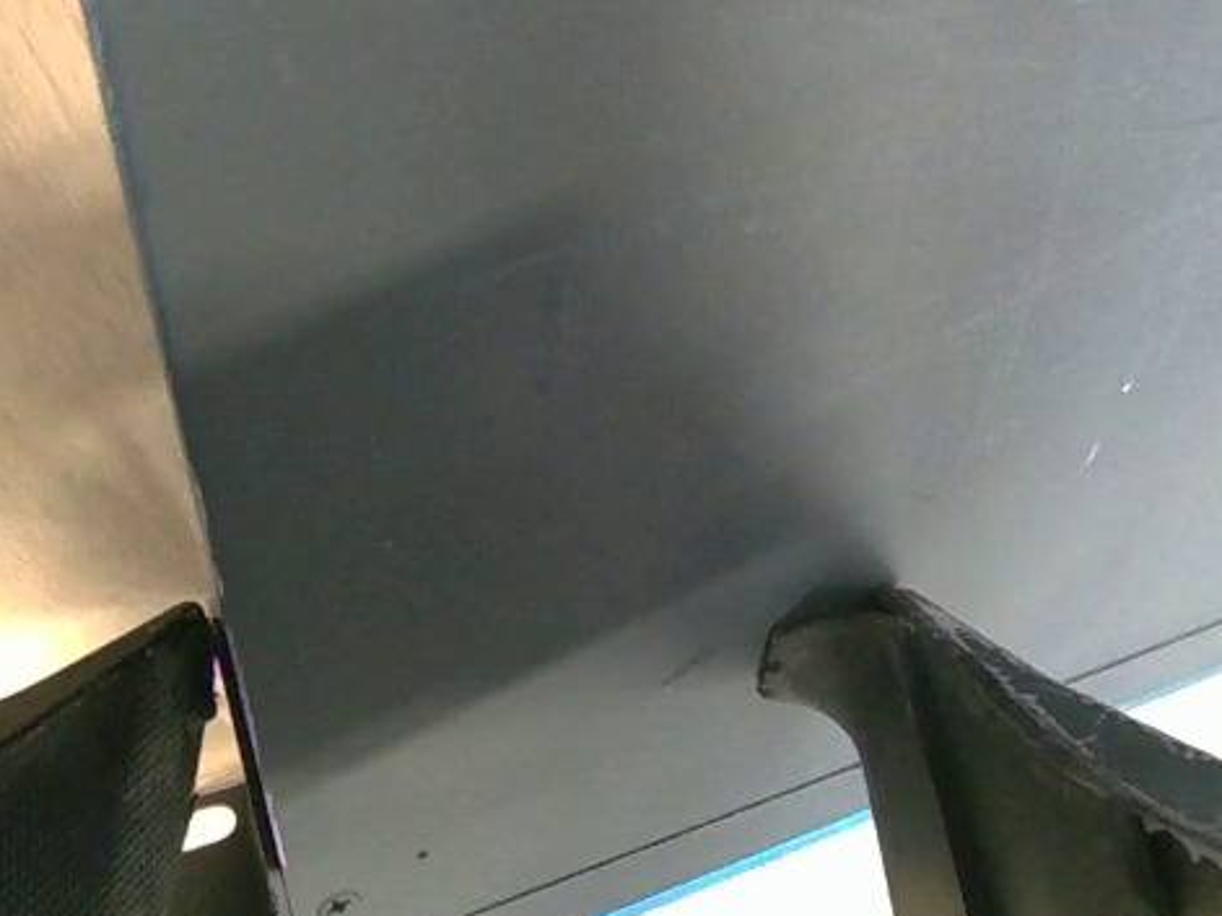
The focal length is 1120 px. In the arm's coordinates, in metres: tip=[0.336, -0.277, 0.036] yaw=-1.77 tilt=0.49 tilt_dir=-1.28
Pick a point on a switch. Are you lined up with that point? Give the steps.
Switch: pixel (930, 182)
Spot straight below the gripper: (557, 607)
Offset right in the picture ≈ 0.038 m
Offset up in the picture ≈ 0.059 m
Picture right, in the arm's axes = (cos(yaw), sin(yaw)) = (cos(-1.77), sin(-1.77)) = (-0.198, -0.980)
Picture up, in the arm's axes = (-sin(yaw), cos(yaw)) = (0.980, -0.198)
Move = offset right * picture right + offset up * picture up = 0.038 * (-0.198, -0.980) + 0.059 * (0.980, -0.198) = (0.050, -0.049) m
Goal = tip + move = (0.336, -0.277) + (0.050, -0.049) = (0.386, -0.326) m
Length of the move = sqrt(0.050^2 + (-0.049)^2) = 0.070 m
Lined up (within 0.02 m)? 0.070 >= 0.02, so no
